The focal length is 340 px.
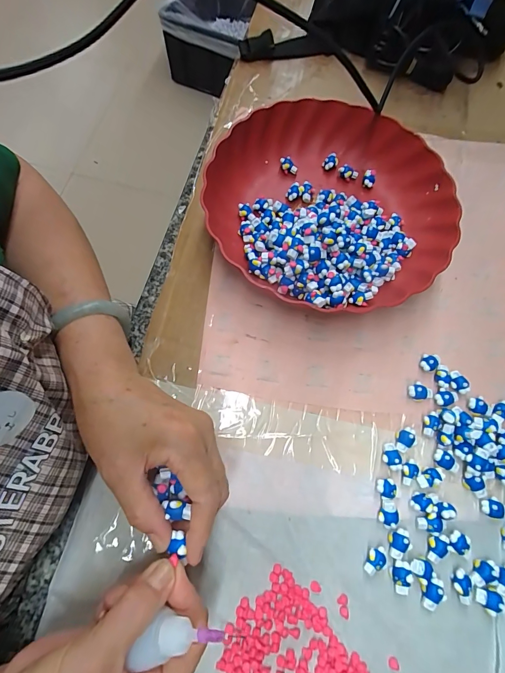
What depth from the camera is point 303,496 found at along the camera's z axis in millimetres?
278

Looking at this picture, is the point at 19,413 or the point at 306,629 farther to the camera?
the point at 306,629

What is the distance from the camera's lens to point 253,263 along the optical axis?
32.5 centimetres

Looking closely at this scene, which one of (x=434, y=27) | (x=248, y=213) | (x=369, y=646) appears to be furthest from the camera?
(x=434, y=27)

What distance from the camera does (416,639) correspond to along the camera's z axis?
9.78 inches

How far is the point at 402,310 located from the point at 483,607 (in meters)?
0.245

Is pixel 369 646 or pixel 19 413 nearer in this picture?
pixel 19 413

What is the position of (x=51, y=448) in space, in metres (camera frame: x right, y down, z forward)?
(-0.127, 0.071, 0.214)

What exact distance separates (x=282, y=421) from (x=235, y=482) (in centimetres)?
6.4

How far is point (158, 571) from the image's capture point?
0.667 ft

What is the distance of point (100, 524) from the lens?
10.21 inches

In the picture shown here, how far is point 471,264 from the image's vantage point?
367 millimetres

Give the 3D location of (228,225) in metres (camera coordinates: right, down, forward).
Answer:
(-0.026, -0.117, 0.359)

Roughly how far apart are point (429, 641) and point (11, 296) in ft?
1.218

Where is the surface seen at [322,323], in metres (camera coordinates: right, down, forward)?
(0.068, -0.013, 0.332)

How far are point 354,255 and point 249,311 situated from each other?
0.113 meters

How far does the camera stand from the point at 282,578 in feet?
0.839

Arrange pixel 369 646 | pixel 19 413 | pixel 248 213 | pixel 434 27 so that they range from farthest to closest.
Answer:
pixel 434 27, pixel 248 213, pixel 369 646, pixel 19 413

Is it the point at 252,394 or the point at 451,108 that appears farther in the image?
the point at 451,108

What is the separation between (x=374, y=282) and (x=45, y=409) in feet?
0.961

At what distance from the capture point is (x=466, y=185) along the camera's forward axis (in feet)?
1.370

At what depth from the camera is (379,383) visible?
0.315m

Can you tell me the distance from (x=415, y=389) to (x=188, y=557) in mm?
228
